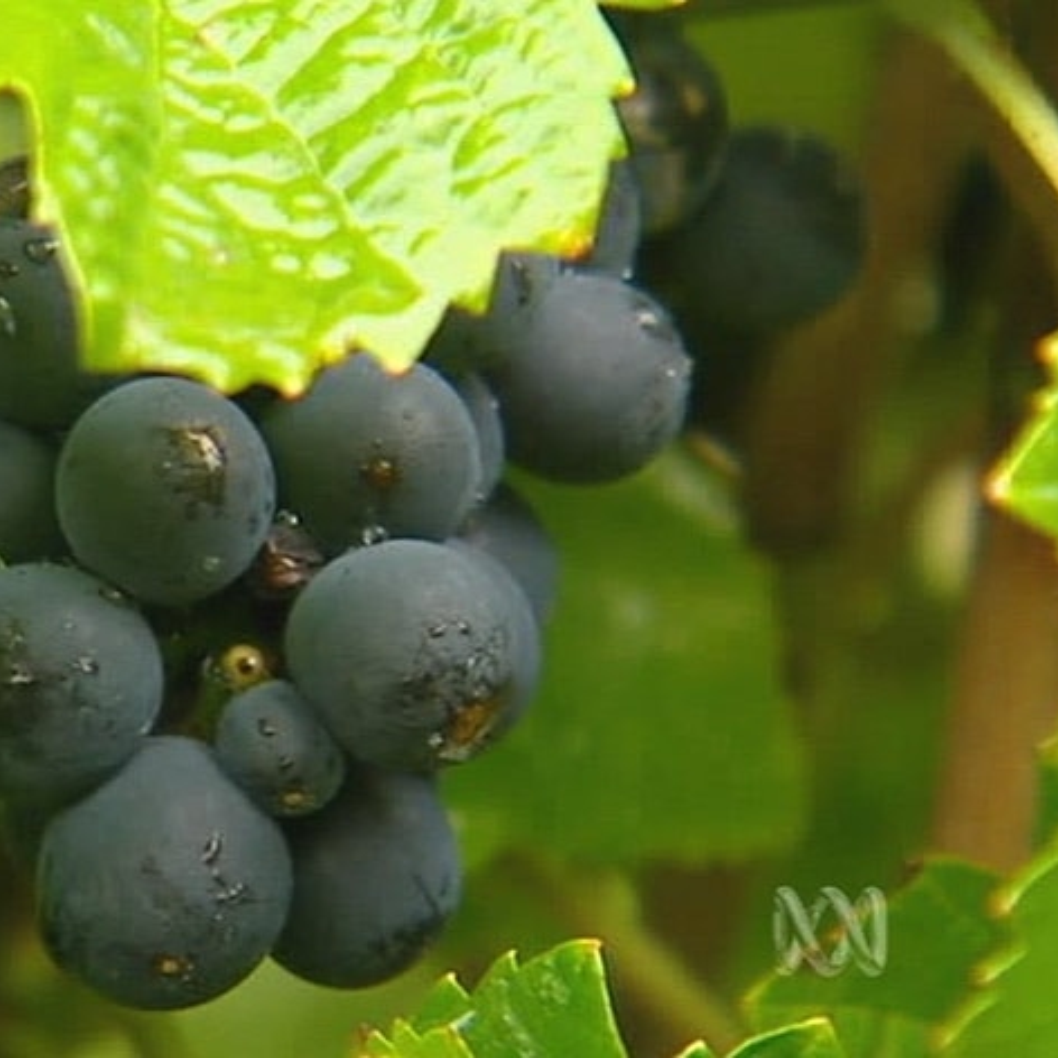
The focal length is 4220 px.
The surface at (236, 680) has a depth from the camera of 24.7 cm.
In camera coordinates, the dark purple grape at pixel (162, 882) has a depth of 24.0 cm.
The surface at (639, 514) sits 33.1 cm from the camera.
The scene depth at the surface at (281, 579) is 24.6 cm.
